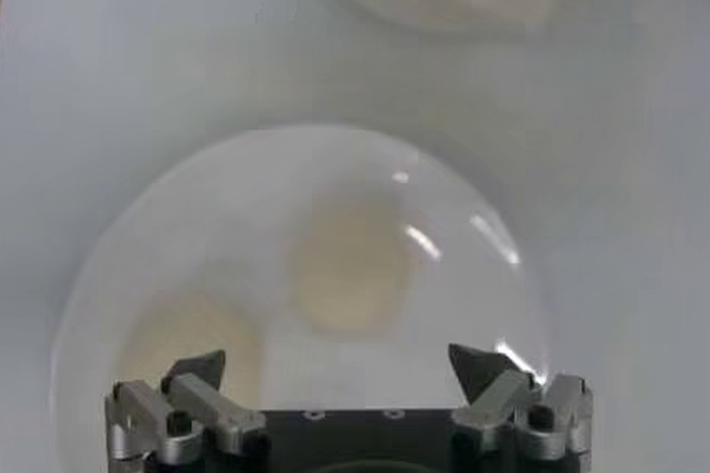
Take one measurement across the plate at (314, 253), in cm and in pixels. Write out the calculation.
Physical span ≈ 28.6 cm
Edges: (52, 378), (499, 217)
Span in pixels = √((499 − 52)² + (378 − 217)²) = 475 px
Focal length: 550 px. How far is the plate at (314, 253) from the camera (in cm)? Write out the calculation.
Depth = focal length × physical span / span in pixels = 550 × 28.6 / 475 = 33.1 cm
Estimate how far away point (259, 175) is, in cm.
33.0
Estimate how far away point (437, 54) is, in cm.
38.2
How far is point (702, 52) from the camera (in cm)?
44.1
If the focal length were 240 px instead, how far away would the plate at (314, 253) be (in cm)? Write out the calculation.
Depth = focal length × physical span / span in pixels = 240 × 28.6 / 475 = 14.5 cm
